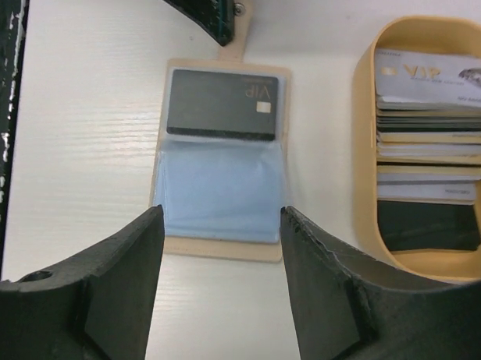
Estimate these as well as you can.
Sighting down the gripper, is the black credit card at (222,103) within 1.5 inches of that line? no
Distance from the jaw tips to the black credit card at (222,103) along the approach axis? 136 millimetres
